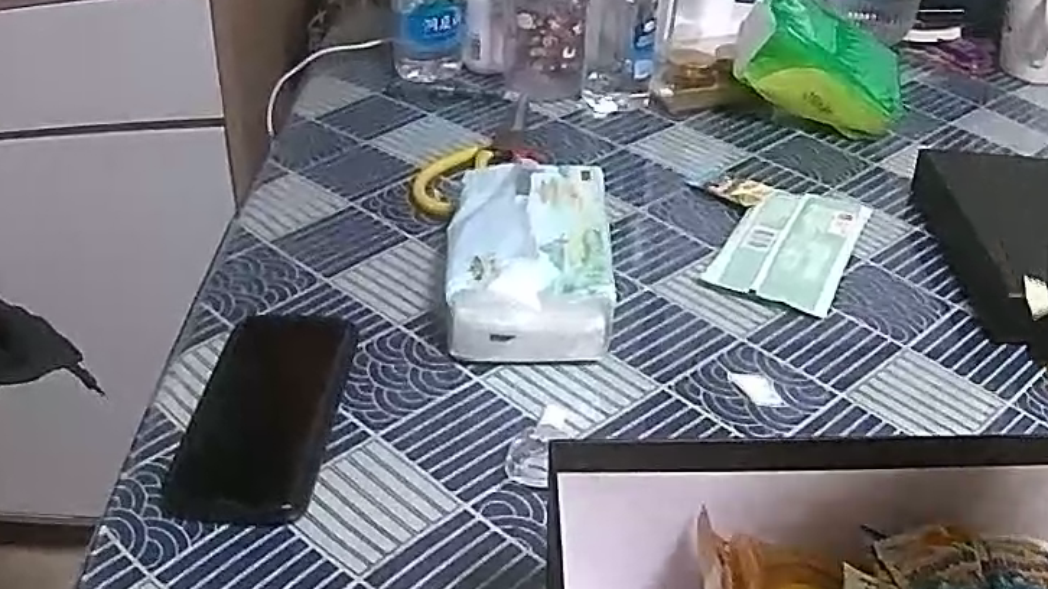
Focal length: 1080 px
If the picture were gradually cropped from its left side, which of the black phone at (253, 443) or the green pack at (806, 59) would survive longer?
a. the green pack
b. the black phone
a
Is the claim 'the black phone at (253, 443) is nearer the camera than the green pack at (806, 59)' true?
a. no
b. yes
b
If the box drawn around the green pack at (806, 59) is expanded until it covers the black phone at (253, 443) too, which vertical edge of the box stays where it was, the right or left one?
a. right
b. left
a
